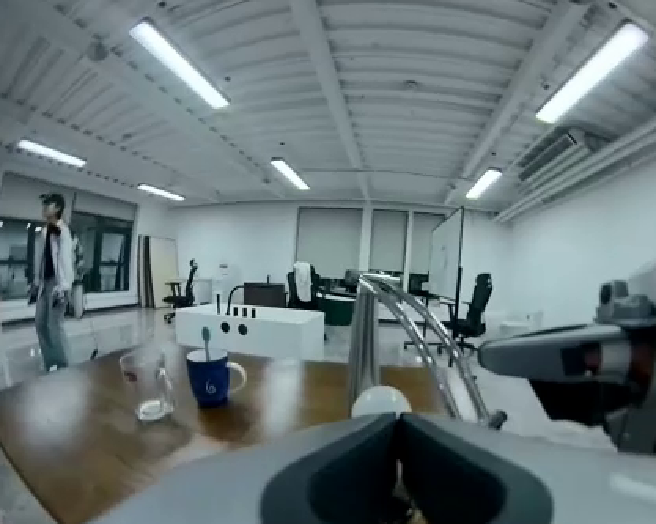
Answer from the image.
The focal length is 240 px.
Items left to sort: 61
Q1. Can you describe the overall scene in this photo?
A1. This is a large, bright office-like room with white walls, a ribbed ceiling and long ceiling lights. In the foreground, dark gripper jaws face a brown table holding a mug and a clear glass, and a person stands on the left. Black office chairs and other furniture are in the background.

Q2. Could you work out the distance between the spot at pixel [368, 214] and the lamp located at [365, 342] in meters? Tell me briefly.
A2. Around 4.35 m.

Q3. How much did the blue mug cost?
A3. I can't tell the mug's price from the photo.

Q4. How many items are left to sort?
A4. 61 items

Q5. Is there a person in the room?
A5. Yes, a person is standing on the left side.

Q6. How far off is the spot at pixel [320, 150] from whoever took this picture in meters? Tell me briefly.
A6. Roughly 3.50 m.

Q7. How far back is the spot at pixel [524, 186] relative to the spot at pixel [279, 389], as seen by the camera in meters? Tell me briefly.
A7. 2.37 m more distance.

